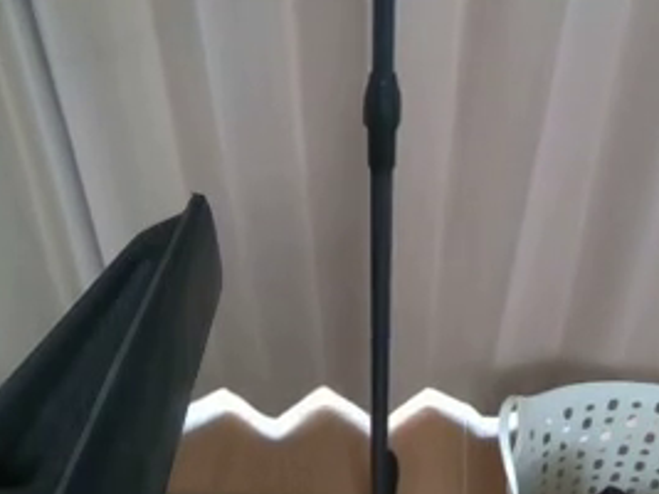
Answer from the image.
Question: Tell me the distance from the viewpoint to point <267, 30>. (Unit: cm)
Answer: 100.0 cm

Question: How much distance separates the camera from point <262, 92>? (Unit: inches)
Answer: 41.6 in

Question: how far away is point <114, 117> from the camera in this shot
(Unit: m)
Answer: 1.079 m

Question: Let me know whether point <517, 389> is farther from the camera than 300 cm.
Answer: nope

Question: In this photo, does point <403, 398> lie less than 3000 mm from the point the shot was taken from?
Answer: yep

